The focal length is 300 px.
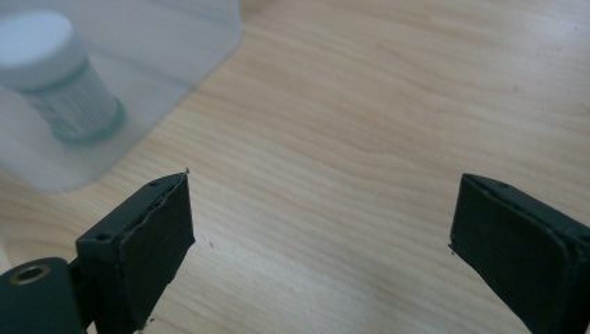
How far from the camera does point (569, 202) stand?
151mm

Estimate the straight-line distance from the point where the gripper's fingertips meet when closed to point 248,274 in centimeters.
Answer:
5.1

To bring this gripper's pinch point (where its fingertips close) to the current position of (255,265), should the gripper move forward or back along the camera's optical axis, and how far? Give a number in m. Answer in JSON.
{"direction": "forward", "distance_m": 0.021}

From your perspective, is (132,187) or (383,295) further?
(132,187)

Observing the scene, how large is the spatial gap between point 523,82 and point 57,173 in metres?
0.290

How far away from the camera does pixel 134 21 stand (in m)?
0.238

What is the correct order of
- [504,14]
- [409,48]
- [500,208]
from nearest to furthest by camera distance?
[500,208], [409,48], [504,14]

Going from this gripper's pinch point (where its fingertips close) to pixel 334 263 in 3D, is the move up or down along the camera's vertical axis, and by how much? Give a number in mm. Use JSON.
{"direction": "down", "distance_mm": 34}

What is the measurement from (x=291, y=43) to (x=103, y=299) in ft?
0.676

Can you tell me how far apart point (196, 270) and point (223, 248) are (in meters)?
0.014

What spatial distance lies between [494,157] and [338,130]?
8.8cm

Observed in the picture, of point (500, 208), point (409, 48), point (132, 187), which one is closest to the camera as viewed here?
point (500, 208)

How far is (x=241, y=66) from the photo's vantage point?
0.209 meters

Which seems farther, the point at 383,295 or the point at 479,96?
the point at 479,96

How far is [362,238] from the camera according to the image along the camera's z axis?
0.461 feet

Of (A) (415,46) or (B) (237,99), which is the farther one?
(A) (415,46)

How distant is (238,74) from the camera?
204 mm

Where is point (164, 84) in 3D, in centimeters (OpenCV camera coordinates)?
(-8.5, -5.5, 19.8)

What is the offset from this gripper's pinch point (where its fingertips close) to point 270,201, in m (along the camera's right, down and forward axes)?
(-0.021, 0.008, 0.039)

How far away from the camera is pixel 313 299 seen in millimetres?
125

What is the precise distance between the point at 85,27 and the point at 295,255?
0.241 meters

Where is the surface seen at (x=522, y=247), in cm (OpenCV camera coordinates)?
(5.3, 1.8, 6.9)

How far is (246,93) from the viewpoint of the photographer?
0.635 feet

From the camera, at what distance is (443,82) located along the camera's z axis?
20.2cm

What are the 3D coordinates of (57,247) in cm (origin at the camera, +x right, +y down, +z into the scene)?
(-10.8, 3.6, 13.7)

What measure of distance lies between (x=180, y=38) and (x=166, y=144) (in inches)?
4.02

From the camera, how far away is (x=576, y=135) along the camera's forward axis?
17.6cm
